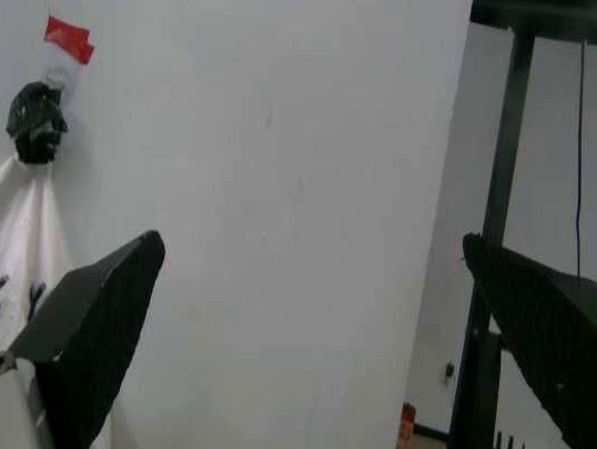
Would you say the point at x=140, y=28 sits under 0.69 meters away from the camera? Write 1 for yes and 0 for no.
1
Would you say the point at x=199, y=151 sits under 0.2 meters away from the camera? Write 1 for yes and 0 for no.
0
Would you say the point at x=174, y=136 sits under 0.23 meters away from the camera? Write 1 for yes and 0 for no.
0
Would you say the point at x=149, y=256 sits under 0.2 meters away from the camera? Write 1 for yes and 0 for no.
1
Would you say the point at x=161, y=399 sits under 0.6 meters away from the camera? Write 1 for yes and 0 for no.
1
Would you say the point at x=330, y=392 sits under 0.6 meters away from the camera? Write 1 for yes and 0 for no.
1
